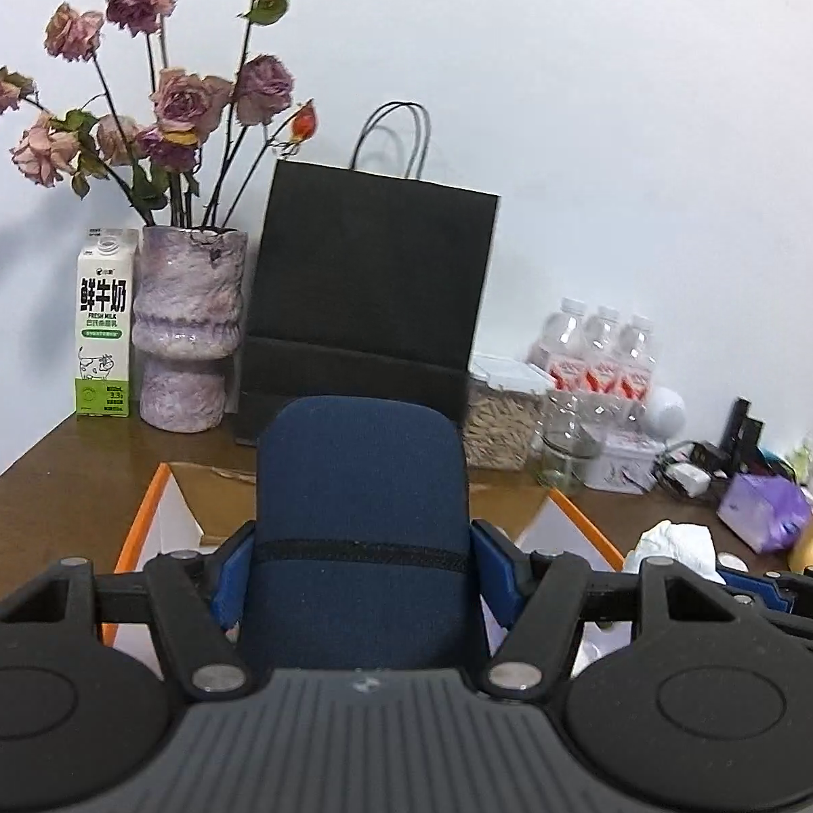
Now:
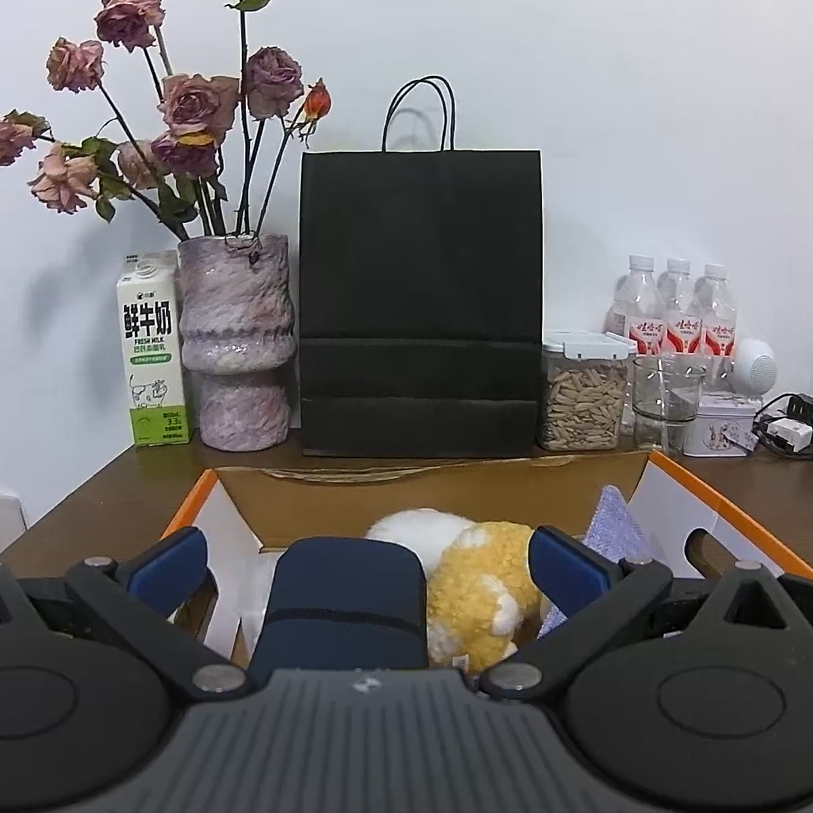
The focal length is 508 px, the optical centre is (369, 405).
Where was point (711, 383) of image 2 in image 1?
[620, 423]
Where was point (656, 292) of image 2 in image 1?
[582, 334]
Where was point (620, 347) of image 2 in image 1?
[539, 382]
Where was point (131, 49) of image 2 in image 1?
[134, 33]
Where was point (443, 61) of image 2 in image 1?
[426, 85]
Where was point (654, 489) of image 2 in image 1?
[548, 522]
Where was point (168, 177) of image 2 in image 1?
[143, 160]
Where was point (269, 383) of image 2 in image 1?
[211, 371]
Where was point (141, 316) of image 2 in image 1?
[97, 291]
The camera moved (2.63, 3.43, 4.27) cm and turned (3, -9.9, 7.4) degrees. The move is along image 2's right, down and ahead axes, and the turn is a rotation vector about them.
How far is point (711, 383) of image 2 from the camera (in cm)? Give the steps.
Same point in image 1: (620, 423)
Lens distortion: too large to triangulate
Depth by eye ≈ 56.0 cm
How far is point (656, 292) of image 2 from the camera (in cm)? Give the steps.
Same point in image 1: (582, 334)
Lens distortion: too large to triangulate
Depth by eye ≈ 55.9 cm
